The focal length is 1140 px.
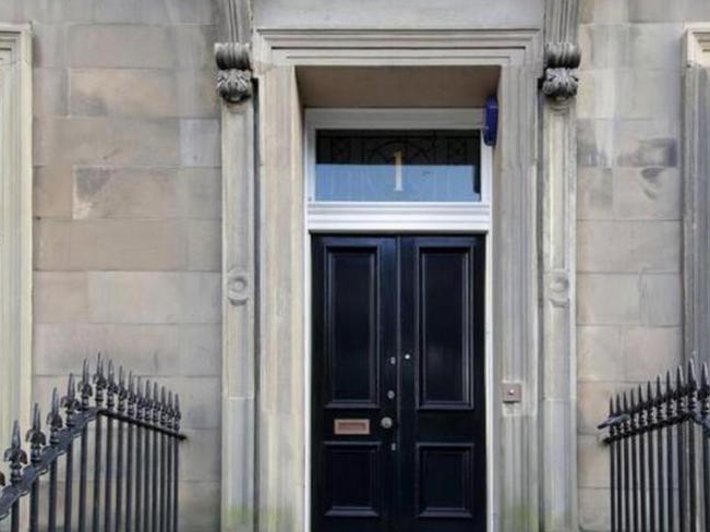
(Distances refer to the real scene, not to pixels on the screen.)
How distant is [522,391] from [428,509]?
128 cm

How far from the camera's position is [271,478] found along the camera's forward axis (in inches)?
265

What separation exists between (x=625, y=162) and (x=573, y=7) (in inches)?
38.2

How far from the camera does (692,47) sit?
6758 mm

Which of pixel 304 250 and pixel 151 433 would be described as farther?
pixel 304 250

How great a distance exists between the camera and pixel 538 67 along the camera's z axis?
269 inches

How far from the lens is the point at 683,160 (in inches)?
266

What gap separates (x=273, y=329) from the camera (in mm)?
6823

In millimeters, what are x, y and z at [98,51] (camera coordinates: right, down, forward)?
(-1550, -1298, 7090)

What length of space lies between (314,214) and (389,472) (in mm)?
1784

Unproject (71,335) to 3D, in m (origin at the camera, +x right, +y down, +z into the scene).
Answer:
(-1.69, 0.42, 6.95)

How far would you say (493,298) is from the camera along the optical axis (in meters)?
7.36

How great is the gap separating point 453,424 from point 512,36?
252 cm

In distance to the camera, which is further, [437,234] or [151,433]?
[437,234]

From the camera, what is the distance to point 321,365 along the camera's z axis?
7567 millimetres

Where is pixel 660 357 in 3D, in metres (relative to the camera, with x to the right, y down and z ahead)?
(1.81, 0.54, 6.70)

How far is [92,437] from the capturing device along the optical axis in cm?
671

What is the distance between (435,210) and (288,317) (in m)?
1.37

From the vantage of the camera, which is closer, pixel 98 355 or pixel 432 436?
pixel 98 355

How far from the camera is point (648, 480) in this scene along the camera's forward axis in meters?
5.76

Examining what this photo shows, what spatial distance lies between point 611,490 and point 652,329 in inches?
40.8
